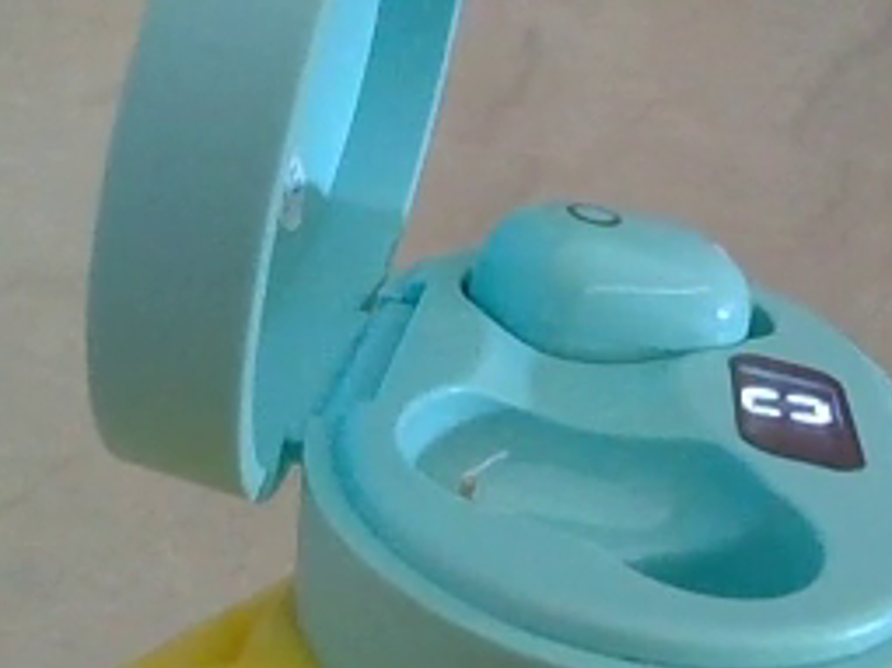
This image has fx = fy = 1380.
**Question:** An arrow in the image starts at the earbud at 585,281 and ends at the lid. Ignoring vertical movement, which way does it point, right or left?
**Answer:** left

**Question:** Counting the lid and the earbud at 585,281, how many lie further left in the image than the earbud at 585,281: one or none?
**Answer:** one

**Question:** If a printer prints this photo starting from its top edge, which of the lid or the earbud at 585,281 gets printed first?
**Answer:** the lid

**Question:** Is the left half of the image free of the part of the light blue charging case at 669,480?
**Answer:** yes

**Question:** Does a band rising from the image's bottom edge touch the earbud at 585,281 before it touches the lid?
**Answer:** yes

